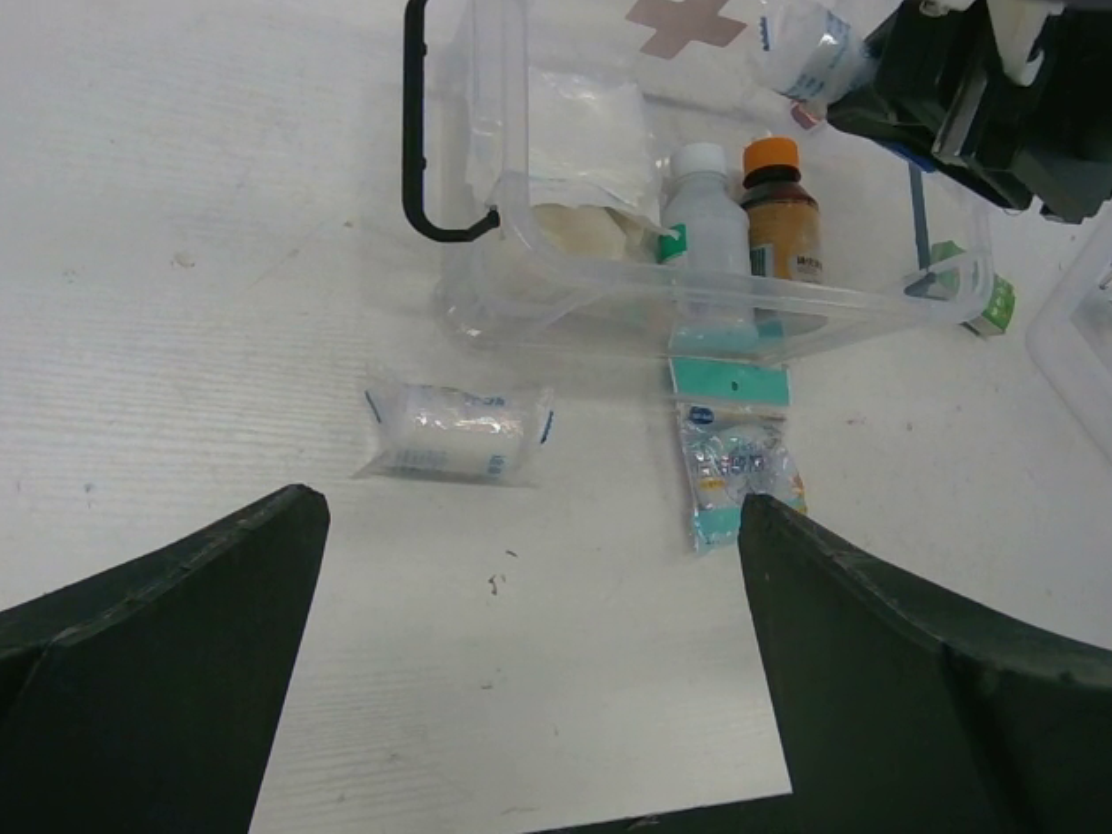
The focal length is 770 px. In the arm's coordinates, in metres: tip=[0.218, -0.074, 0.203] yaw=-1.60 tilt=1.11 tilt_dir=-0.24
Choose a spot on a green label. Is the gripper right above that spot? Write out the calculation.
Green label: pixel (670, 242)
Where the gripper would land: (368, 533)
Gap right in the image ≈ 0.133 m
Gap up in the image ≈ 0.143 m
Image right, in the arm's axes = (cos(yaw), sin(yaw)) = (cos(-1.60), sin(-1.60)) = (-0.029, -1.000)
Image up, in the arm's axes = (-sin(yaw), cos(yaw)) = (1.000, -0.029)
Move = gap right × image right + gap up × image up = 0.133 × (-0.029, -1.000) + 0.143 × (1.000, -0.029) = (0.139, -0.137) m
Goal = tip + move = (0.218, -0.074) + (0.139, -0.137) = (0.357, -0.211) m
Distance to move = √(0.139² + (-0.137)²) = 0.195 m
Lined up (within 0.02 m)? 0.195 ≥ 0.02, so no
